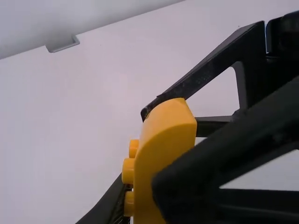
how far is the yellow plastic block at column 163, row 140 off the gripper centerline, left or right in cm? Count right as positive.
Answer: 0.3
Determine, in the wrist camera frame, whether the TCP must shift up or down to point straight at the yellow plastic block at column 163, row 140.
Answer: up
